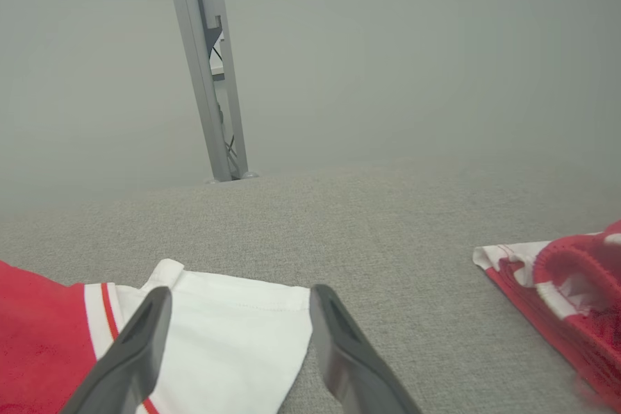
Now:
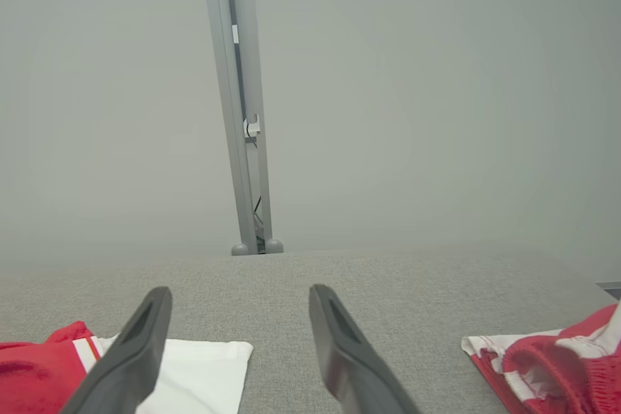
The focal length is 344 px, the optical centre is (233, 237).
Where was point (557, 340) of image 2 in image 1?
[606, 236]
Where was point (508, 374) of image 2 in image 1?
[542, 286]
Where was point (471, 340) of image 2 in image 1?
[486, 250]
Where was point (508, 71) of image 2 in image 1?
out of view
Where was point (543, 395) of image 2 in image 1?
[586, 310]
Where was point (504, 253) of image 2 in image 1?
[513, 157]
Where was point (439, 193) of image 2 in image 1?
[433, 107]
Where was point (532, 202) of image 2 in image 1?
[534, 113]
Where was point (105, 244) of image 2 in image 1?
[65, 190]
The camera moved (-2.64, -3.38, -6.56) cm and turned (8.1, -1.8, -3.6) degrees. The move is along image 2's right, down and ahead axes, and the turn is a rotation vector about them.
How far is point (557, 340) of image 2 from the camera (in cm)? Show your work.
Match in image 1: (606, 236)
Lens distortion: too large to triangulate
Depth ≈ 21.7 cm
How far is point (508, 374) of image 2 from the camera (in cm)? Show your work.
Match in image 1: (542, 286)
Lens distortion: too large to triangulate
Depth ≈ 21.8 cm
